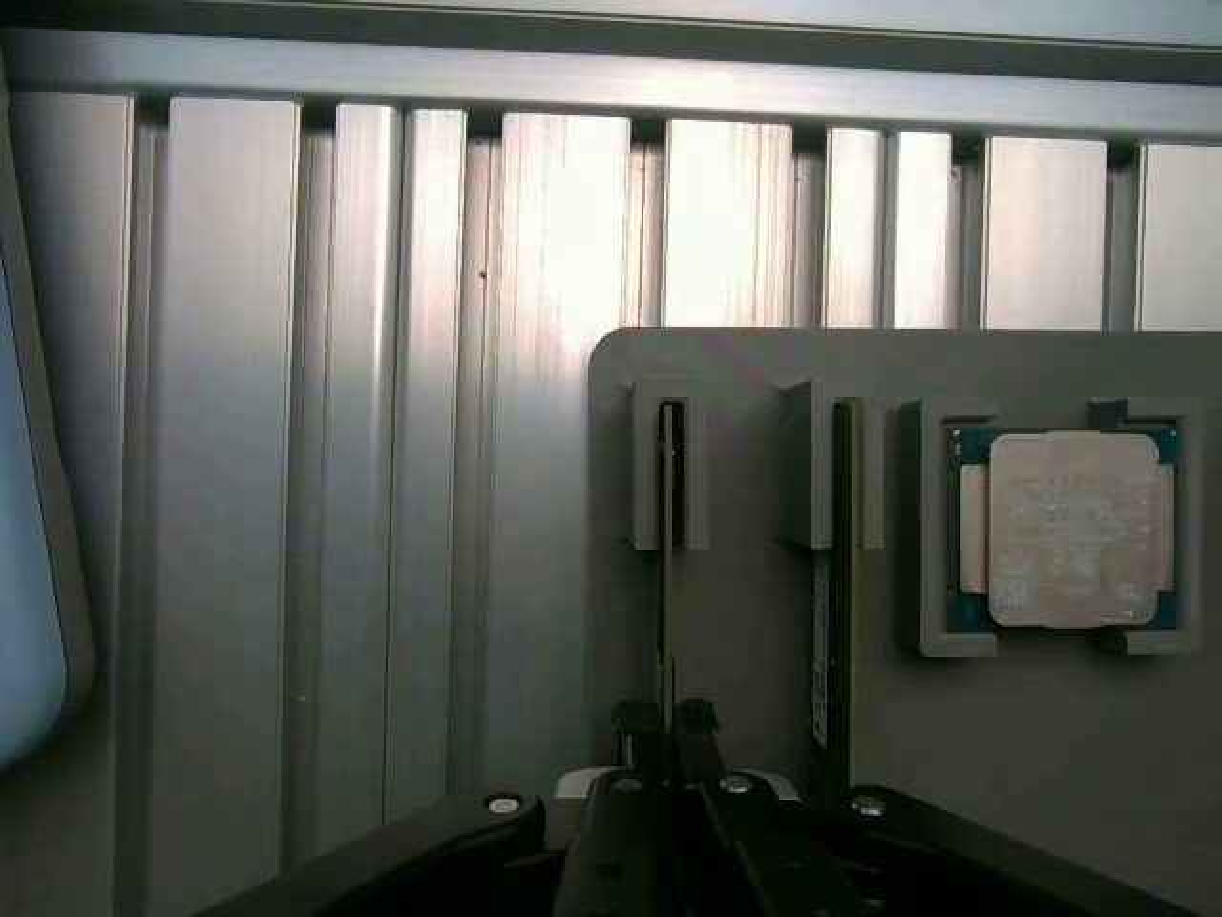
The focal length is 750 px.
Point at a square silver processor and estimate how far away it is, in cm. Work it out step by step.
Location: (1075, 526)
Edge pixels: (1076, 432), (1076, 627)
Apparent size = 627 - 432 = 195 px
Real size: about 4.3 cm
Distance from the camera = focal length * real size / apparent size = 750 * 4.3 / 195 = 16.5 cm
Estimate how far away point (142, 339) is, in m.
0.18
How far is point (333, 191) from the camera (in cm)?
18.1
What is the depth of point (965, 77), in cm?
18.5
